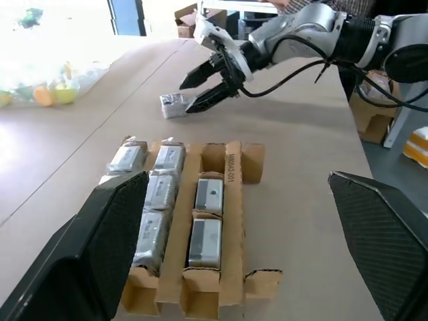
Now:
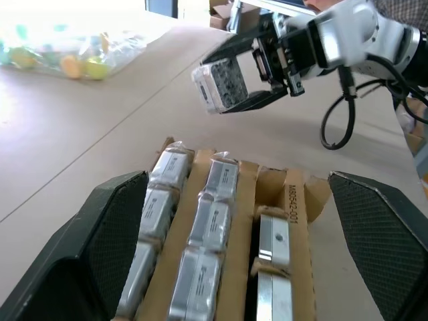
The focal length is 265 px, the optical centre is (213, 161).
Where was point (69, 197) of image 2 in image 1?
[52, 198]
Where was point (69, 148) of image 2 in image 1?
[48, 162]
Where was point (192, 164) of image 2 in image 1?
[146, 153]
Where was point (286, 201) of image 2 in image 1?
[226, 167]
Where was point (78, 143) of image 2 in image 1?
[56, 157]
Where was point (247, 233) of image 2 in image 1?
[190, 195]
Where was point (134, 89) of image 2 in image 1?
[101, 105]
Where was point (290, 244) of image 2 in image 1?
[224, 196]
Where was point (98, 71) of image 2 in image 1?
[67, 95]
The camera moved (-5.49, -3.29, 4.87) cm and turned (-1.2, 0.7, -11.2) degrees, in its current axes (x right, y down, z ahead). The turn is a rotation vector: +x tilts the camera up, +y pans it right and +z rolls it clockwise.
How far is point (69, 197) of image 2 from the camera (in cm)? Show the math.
Same point in image 1: (52, 198)
Lens distortion: small
Without the rotation = (52, 198) rotated by (1.2, -0.7, 11.2) degrees = (44, 160)
Shift in y = 160 - 197 = -37 px
Pixels from centre = 160 - 161 = -1 px
Depth = (focal length × move down - pixels from centre × move ahead) / shift = (265 × (-3.29) - (-1) × 4.87) / (-37) = (-871.85 - (-4.87)) / (-37) = -866.98 / (-37) = 23.4 cm
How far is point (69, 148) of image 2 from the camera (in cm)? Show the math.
Same point in image 1: (48, 162)
Lens distortion: small
Without the rotation = (48, 162) rotated by (1.2, -0.7, 11.2) degrees = (47, 124)
Shift in y = 124 - 148 = -24 px
Pixels from centre = 124 - 161 = -37 px
Depth = (focal length × move down - pixels from centre × move ahead) / shift = (265 × (-3.29) - (-37) × 4.87) / (-24) = (-871.85 - (-180.19)) / (-24) = -691.66 / (-24) = 28.8 cm
